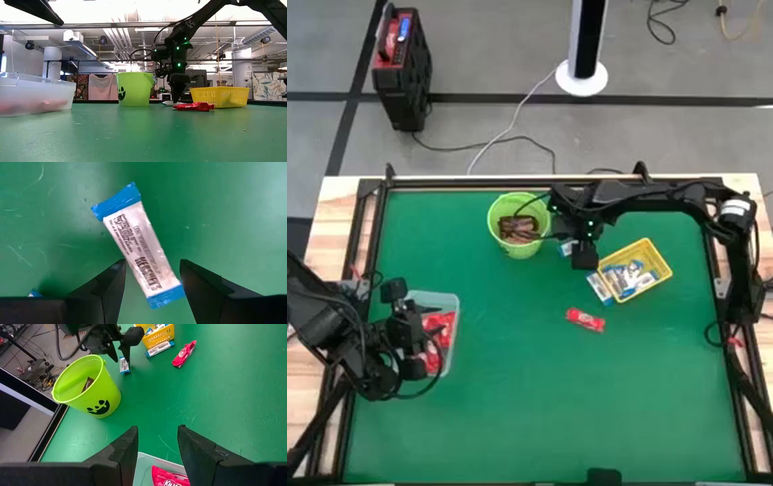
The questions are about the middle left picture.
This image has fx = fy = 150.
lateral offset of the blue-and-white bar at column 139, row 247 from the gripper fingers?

left by 1.3 cm

